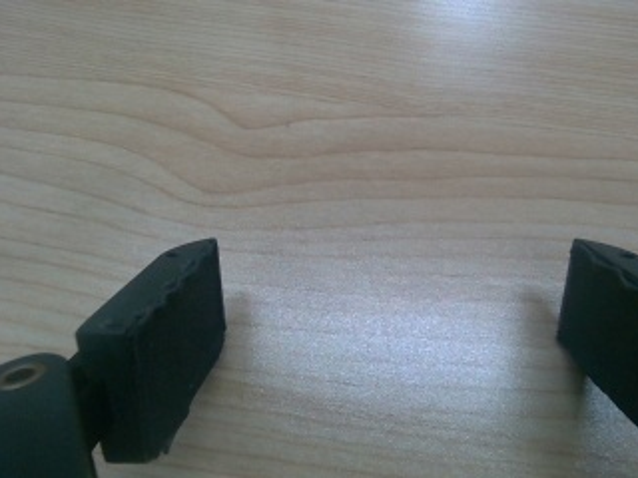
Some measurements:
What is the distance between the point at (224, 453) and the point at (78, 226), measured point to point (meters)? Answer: The distance is about 0.073 m.
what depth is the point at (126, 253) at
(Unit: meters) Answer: I'd estimate 0.119 m.
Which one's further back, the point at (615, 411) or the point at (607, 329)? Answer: The point at (615, 411).
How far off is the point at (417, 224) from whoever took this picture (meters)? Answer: 0.118 m.
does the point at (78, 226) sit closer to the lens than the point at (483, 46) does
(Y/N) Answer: Y
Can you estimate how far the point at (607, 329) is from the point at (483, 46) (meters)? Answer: Looks like 0.116 m.
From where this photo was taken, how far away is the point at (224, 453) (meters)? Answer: The camera is 0.095 m from the point at (224, 453).
